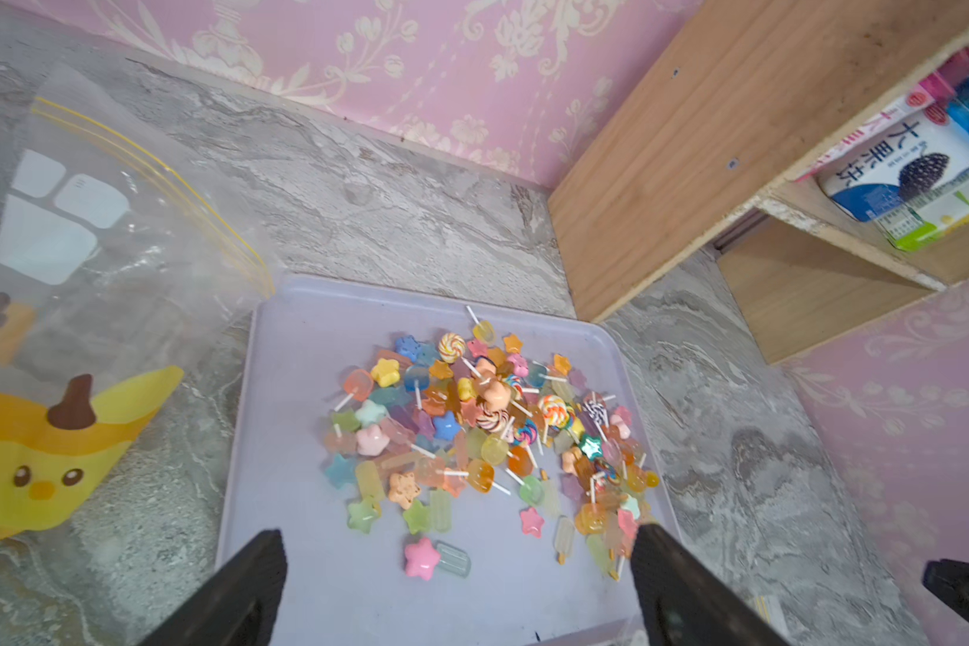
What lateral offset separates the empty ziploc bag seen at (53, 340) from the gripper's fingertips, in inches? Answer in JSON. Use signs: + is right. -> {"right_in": -7.4}
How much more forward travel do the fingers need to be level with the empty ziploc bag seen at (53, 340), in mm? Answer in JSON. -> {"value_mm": 97}
